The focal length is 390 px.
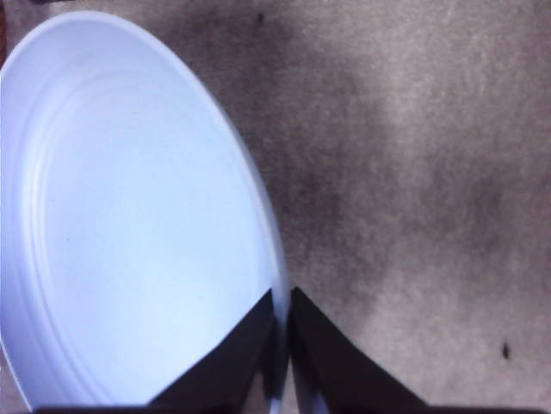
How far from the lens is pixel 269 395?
0.092m

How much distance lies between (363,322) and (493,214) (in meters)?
0.064

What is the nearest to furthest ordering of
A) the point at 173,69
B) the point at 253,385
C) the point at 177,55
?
the point at 253,385, the point at 173,69, the point at 177,55

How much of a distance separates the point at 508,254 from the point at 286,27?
0.127m

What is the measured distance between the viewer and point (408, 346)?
150 mm

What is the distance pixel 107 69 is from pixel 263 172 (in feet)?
0.244

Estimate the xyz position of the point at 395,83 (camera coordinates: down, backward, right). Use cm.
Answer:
(-4.8, -15.2, 4.4)

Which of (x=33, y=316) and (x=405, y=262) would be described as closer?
(x=405, y=262)

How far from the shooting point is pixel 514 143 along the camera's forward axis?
13.5cm

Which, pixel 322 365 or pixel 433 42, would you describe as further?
pixel 433 42

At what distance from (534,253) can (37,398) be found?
0.236 metres

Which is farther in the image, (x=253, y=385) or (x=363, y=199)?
(x=363, y=199)

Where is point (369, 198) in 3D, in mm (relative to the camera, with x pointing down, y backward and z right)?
(-3, -156, 35)

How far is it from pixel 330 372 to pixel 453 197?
0.094 meters

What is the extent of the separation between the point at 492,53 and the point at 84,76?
0.512ft

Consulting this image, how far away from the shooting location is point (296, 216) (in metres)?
0.170

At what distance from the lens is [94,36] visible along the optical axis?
0.140 meters

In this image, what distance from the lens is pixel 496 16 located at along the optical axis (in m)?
0.137

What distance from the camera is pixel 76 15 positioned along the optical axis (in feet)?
0.442

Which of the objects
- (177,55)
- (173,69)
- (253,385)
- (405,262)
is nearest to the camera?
(253,385)

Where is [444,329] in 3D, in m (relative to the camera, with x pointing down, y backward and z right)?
(0.045, -0.145, 0.060)

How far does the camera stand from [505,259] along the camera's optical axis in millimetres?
137

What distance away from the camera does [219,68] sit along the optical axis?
186 millimetres
